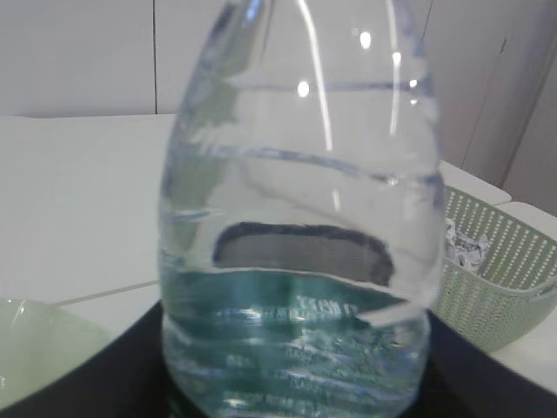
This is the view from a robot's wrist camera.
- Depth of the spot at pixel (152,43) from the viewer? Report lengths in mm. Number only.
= 902
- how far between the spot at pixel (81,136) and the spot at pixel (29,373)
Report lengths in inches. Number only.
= 22.5
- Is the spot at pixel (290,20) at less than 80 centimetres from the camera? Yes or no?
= yes
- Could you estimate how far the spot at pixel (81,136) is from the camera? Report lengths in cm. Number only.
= 81.5
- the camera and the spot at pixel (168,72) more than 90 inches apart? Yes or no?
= no
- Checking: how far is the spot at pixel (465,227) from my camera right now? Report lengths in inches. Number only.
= 21.8
